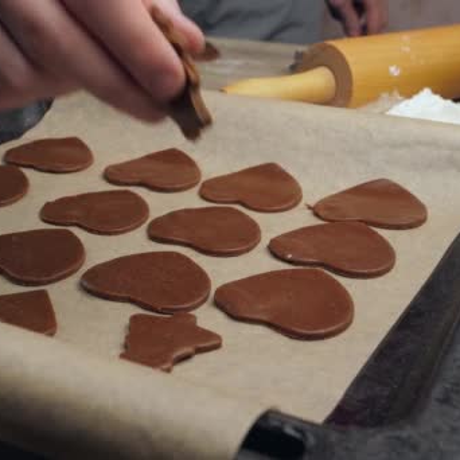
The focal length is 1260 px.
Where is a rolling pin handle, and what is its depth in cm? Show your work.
Position in the image: (291, 86)
Edges: (223, 89), (335, 85)
Size in pixels = sqrt((335 - 223)^2 + (89 - 85)^2) = 112 px
Real size ≈ 10.4 cm
Depth = focal length * real size / size in pixels = 1260 * 10.4 / 112 = 117.0 cm
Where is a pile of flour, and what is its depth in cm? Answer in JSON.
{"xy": [443, 110], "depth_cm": 111.4}
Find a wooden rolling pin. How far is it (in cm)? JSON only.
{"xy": [398, 66], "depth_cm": 118.6}
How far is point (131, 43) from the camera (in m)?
0.760
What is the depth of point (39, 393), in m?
0.713
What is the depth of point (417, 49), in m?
1.203
